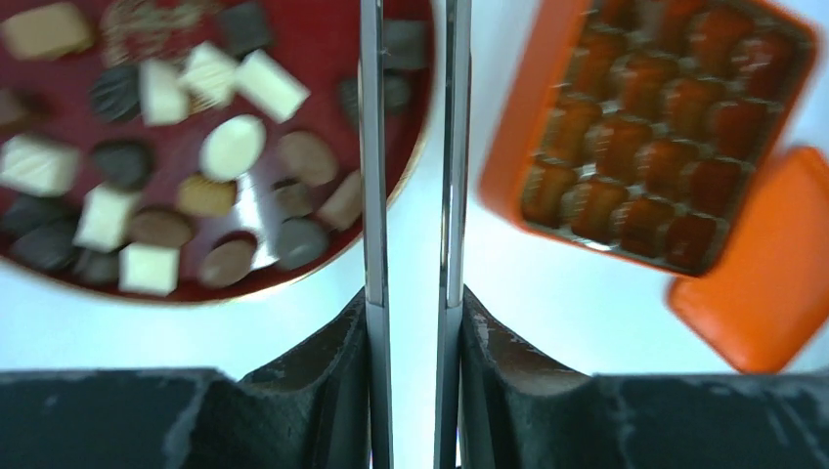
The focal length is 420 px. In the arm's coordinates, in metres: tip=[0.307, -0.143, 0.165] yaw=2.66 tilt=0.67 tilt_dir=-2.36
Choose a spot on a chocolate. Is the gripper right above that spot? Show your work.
Chocolate: at (113, 93)
Where the gripper would land: (366, 211)
Error right in the picture ~ -0.135 m
Error up in the picture ~ 0.075 m
Picture right, in the arm's axes = (cos(yaw), sin(yaw)) = (cos(2.66), sin(2.66)) = (-0.886, 0.463)
Picture up, in the arm's axes = (-sin(yaw), cos(yaw)) = (-0.463, -0.886)
Move = error right * picture right + error up * picture up = -0.135 * (-0.886, 0.463) + 0.075 * (-0.463, -0.886) = (0.085, -0.129) m
Goal = tip + move = (0.307, -0.143) + (0.085, -0.129) = (0.392, -0.272) m
Length of the move = sqrt(0.085**2 + (-0.129)**2) = 0.154 m
Lined up (within 0.02 m)? 0.154 >= 0.02, so no
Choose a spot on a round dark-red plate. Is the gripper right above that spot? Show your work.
Round dark-red plate: at (315, 24)
Where the gripper would land: (366, 211)
Error right in the picture ~ -0.028 m
Error up in the picture ~ 0.115 m
Picture right, in the arm's axes = (cos(yaw), sin(yaw)) = (cos(2.66), sin(2.66)) = (-0.886, 0.463)
Picture up, in the arm's axes = (-sin(yaw), cos(yaw)) = (-0.463, -0.886)
Move = error right * picture right + error up * picture up = -0.028 * (-0.886, 0.463) + 0.115 * (-0.463, -0.886) = (-0.028, -0.115) m
Goal = tip + move = (0.307, -0.143) + (-0.028, -0.115) = (0.279, -0.258) m
Length of the move = sqrt((-0.028)**2 + (-0.115)**2) = 0.118 m
Lined up (within 0.02 m)? 0.118 >= 0.02, so no
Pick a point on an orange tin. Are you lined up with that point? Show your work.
Orange tin: at (660, 82)
Where the gripper would land: (366, 211)
Error right in the picture ~ 0.202 m
Error up in the picture ~ 0.085 m
Picture right, in the arm's axes = (cos(yaw), sin(yaw)) = (cos(2.66), sin(2.66)) = (-0.886, 0.463)
Picture up, in the arm's axes = (-sin(yaw), cos(yaw)) = (-0.463, -0.886)
Move = error right * picture right + error up * picture up = 0.202 * (-0.886, 0.463) + 0.085 * (-0.463, -0.886) = (-0.218, 0.018) m
Goal = tip + move = (0.307, -0.143) + (-0.218, 0.018) = (0.089, -0.125) m
Length of the move = sqrt((-0.218)**2 + 0.018**2) = 0.219 m
Lined up (within 0.02 m)? 0.219 >= 0.02, so no
